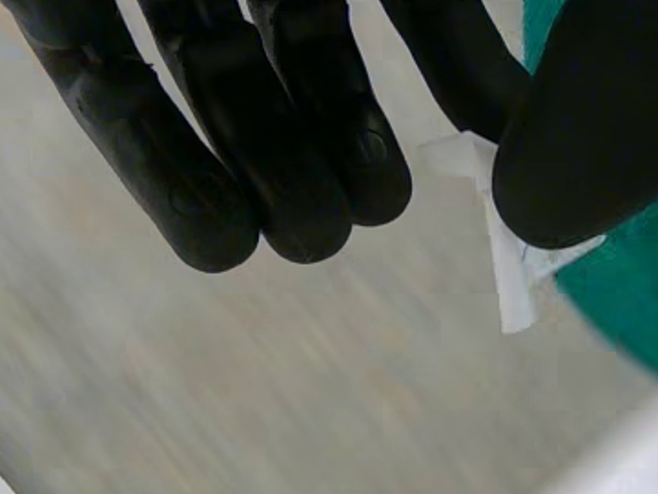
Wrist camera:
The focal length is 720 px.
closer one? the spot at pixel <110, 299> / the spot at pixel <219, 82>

The spot at pixel <219, 82>

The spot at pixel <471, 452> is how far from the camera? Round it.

About 56 cm

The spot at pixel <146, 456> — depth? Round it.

About 55 cm

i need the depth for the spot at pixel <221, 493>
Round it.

About 56 cm

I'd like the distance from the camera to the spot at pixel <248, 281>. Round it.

About 55 cm

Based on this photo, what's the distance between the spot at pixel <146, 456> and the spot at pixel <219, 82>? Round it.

About 48 cm

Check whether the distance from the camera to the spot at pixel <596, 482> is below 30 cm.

No

